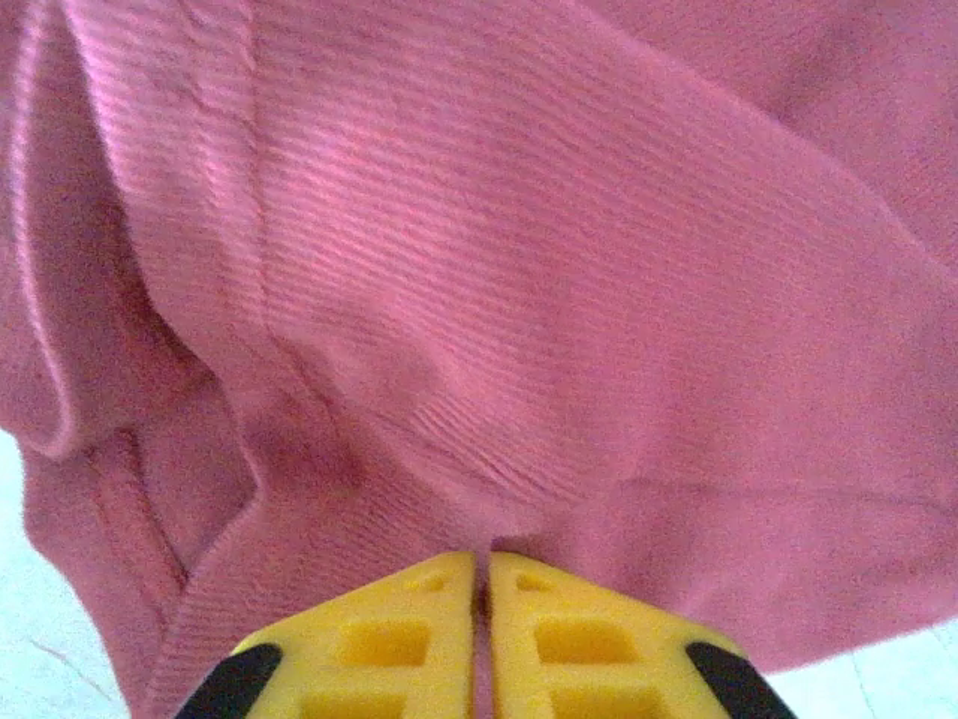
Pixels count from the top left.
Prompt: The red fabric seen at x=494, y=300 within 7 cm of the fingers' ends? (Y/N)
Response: Y.

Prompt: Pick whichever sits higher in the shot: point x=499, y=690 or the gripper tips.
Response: The gripper tips.

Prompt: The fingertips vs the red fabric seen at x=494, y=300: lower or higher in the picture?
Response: Lower.

